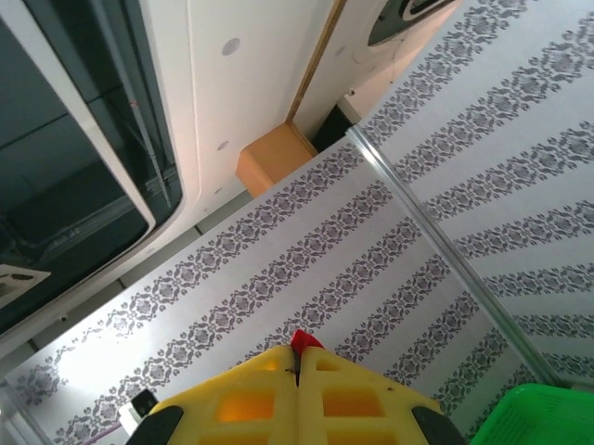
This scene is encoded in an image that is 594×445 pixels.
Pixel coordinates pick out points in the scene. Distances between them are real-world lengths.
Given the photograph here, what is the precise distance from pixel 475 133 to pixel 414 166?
21.2 cm

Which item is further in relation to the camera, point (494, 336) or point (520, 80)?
point (494, 336)

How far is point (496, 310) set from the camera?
3.384 ft

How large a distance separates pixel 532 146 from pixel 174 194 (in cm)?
416.8

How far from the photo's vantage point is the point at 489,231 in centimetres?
89.5

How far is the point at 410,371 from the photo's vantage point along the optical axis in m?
0.952

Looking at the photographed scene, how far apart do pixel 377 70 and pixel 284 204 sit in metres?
4.952

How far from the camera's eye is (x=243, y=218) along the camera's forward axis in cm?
91.2

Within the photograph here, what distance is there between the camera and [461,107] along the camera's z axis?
2.450 feet

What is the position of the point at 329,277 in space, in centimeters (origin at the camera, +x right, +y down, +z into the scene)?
(8.2, 13.2, 94.4)

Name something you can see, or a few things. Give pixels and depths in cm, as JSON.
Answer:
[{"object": "shirt", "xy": [303, 342], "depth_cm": 9.4}, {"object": "green basket", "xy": [534, 418], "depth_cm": 95.6}]

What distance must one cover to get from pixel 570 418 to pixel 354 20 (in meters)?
3.358

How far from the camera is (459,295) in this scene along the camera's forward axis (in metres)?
1.036

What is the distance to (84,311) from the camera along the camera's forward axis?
15.652ft

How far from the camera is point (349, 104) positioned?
5.445 meters

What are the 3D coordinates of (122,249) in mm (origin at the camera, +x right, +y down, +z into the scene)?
(-2077, 277, 4310)

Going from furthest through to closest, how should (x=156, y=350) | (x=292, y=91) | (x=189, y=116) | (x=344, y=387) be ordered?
1. (x=292, y=91)
2. (x=189, y=116)
3. (x=156, y=350)
4. (x=344, y=387)
